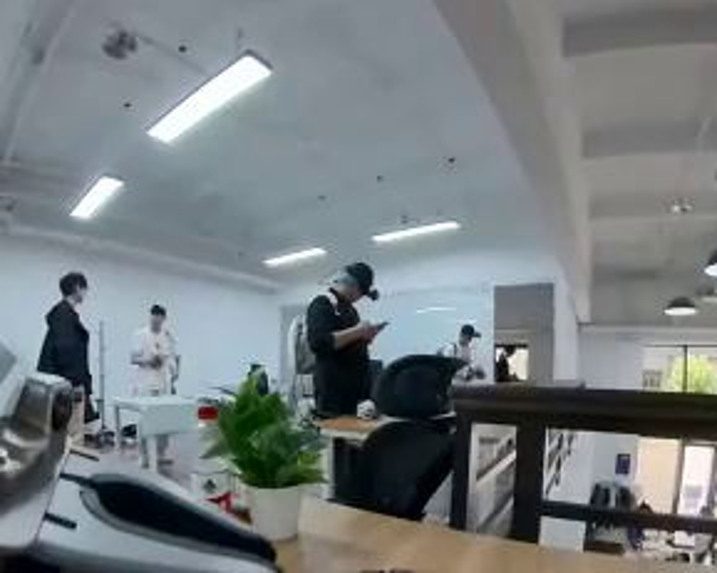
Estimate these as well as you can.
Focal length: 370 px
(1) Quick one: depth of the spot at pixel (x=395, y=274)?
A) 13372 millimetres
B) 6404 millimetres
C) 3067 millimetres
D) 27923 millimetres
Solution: B
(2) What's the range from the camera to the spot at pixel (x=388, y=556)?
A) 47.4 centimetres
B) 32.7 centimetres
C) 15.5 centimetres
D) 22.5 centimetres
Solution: A
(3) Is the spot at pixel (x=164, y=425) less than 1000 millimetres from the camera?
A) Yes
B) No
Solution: B
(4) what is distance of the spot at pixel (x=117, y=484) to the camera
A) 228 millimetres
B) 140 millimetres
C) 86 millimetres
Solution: B
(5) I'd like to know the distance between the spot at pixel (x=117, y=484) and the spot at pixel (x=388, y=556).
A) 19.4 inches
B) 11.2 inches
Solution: A
